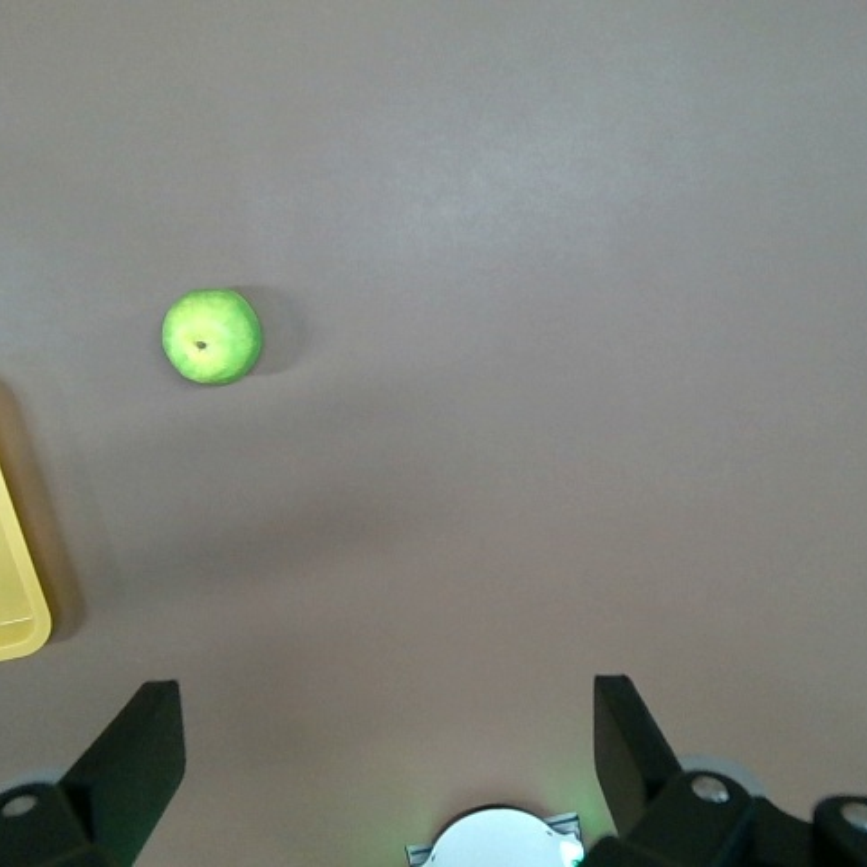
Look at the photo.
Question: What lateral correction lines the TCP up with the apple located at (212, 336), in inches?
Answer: 6.3 in left or so.

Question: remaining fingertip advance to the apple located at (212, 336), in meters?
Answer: Roughly 0.399 m.

